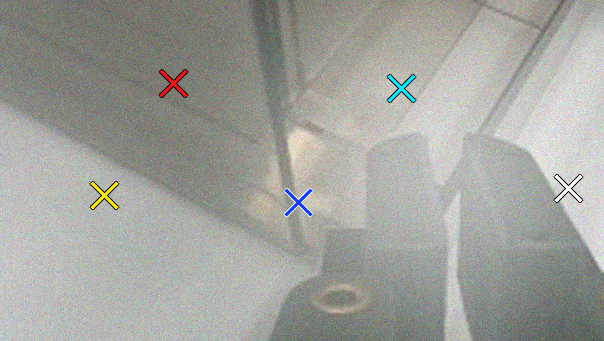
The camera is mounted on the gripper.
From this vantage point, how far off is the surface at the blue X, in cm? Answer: 11.7 centimetres
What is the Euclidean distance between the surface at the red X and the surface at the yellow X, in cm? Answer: 4.8 centimetres
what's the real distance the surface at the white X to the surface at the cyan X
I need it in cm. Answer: 4.4 centimetres
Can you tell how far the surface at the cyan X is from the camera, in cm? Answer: 15.6 centimetres
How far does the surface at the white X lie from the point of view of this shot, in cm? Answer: 13.9 centimetres
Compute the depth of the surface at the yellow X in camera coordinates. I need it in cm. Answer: 14.7 centimetres
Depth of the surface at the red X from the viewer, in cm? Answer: 10.8 centimetres
